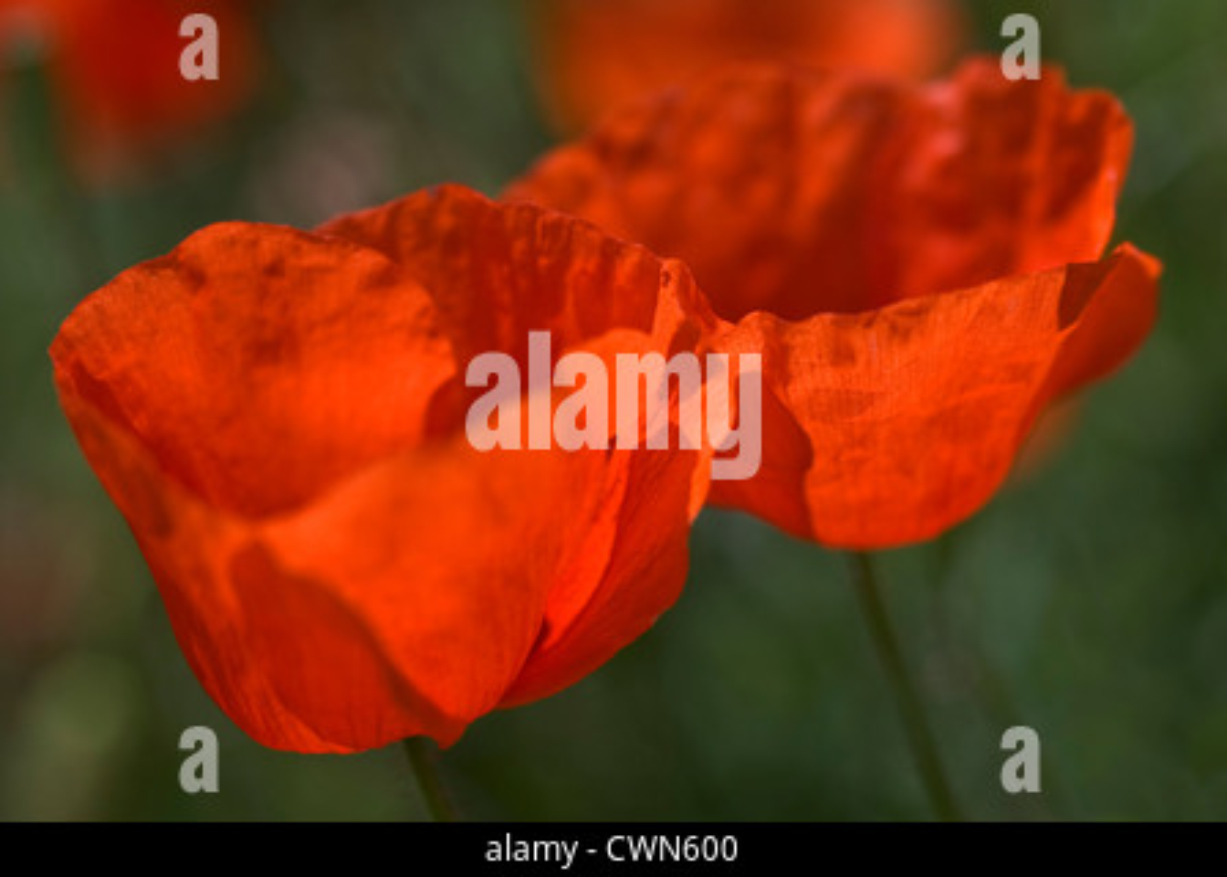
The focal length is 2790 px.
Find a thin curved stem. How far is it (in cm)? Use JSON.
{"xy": [905, 689], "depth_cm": 28.3}
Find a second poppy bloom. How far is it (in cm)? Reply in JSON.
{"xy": [880, 269], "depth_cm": 32.3}
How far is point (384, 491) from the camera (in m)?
0.229
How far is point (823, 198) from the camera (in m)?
0.324
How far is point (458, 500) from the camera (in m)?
0.231
